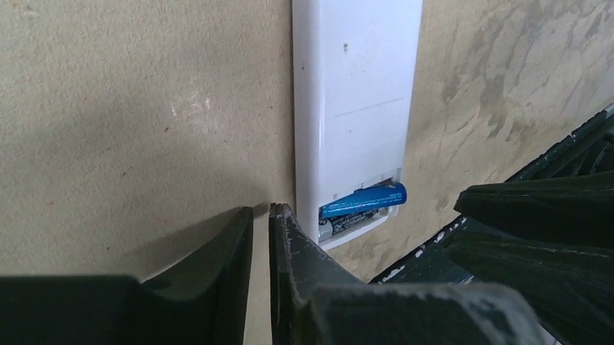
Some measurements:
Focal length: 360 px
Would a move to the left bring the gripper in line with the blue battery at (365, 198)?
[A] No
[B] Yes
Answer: [A] No
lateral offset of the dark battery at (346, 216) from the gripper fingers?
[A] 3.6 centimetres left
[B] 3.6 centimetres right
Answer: [B] 3.6 centimetres right
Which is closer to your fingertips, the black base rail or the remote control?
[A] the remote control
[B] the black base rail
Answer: [A] the remote control
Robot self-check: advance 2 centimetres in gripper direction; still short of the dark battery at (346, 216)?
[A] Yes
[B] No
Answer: [B] No
